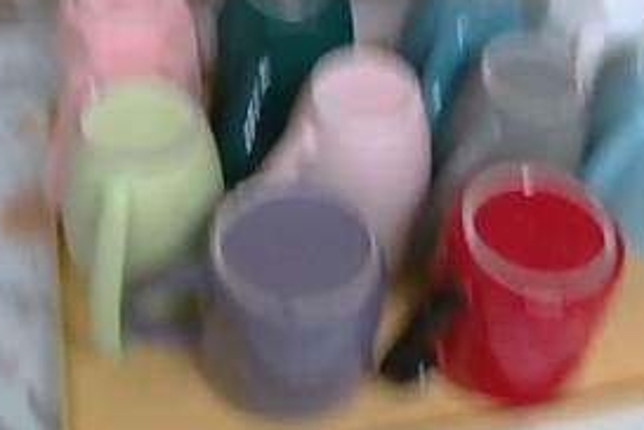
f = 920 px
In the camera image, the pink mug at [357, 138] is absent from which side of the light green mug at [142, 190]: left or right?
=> Left.
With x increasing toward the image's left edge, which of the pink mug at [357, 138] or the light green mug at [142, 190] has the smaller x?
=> The pink mug.
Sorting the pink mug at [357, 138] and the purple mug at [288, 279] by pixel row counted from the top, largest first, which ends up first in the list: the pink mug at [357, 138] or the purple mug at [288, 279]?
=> The purple mug.
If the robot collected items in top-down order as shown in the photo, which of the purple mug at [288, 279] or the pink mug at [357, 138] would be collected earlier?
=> The pink mug.
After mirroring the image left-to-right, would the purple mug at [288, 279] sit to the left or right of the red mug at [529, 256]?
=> Right.
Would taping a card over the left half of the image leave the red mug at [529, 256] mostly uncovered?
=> Yes.
